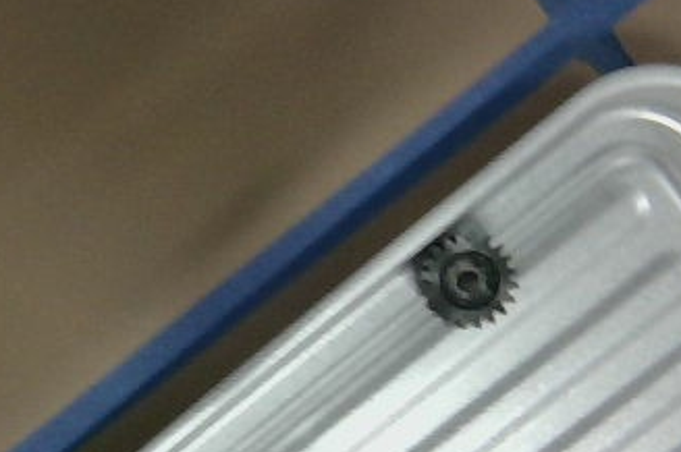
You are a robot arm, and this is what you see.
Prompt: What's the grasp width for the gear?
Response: 20 millimeters

